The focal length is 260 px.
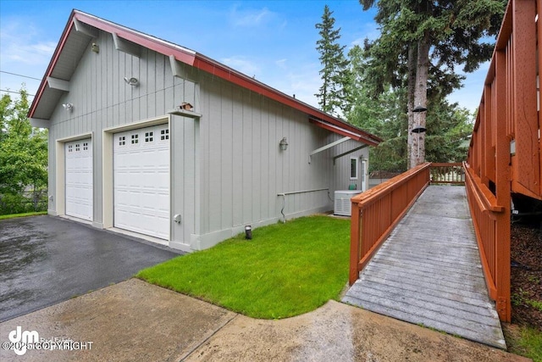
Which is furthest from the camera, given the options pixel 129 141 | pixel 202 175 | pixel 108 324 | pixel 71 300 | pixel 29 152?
pixel 29 152

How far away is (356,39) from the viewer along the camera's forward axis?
24.7 meters

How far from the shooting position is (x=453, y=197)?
7.61 m

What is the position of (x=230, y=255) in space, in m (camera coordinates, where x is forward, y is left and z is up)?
(4.55, 0.70, -1.31)

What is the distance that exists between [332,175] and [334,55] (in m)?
17.9

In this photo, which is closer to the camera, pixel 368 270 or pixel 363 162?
pixel 368 270

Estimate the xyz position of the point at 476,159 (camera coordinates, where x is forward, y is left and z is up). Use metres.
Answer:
(5.88, -4.65, 0.48)

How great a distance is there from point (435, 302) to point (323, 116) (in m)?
6.47

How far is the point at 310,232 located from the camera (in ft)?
20.1

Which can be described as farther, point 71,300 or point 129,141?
point 129,141

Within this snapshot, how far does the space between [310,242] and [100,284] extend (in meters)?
3.62

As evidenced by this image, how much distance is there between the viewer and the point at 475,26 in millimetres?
8570

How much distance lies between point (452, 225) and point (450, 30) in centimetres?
720

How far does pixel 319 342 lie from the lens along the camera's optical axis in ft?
7.48

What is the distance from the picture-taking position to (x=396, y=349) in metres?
2.18

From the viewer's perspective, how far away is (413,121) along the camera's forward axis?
1079 centimetres

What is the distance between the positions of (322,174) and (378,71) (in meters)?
5.53

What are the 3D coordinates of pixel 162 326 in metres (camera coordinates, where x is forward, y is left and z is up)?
(2.57, 1.08, -1.44)

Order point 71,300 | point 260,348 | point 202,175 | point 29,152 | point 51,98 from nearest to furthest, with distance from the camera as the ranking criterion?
point 260,348 → point 71,300 → point 202,175 → point 51,98 → point 29,152

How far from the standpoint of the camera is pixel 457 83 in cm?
1160

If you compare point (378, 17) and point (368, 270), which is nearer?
point (368, 270)

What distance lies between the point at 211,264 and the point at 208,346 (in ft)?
6.36

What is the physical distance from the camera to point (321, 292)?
3.14 metres
